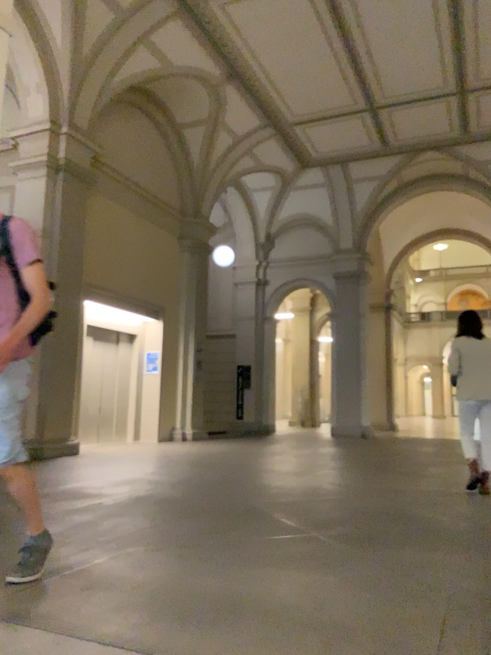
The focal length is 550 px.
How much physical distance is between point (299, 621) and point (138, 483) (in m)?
3.03

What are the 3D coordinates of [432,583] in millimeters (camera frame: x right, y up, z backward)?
(825, -1144, -2445)

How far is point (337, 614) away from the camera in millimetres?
2076

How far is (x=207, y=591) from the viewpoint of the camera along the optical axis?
90.0 inches

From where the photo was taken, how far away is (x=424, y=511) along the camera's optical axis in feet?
12.9

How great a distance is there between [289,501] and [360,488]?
0.85m

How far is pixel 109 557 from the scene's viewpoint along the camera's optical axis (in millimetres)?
2717

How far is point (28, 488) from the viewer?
2.39 meters

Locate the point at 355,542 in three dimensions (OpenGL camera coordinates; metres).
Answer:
(0.61, -1.22, -3.10)

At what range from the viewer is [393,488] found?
187 inches

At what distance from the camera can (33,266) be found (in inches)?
91.5

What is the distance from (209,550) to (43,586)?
877 millimetres

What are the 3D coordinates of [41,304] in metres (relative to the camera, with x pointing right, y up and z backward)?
(-0.88, 0.09, -2.35)

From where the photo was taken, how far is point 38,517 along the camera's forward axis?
250 cm

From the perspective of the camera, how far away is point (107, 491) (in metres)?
4.42
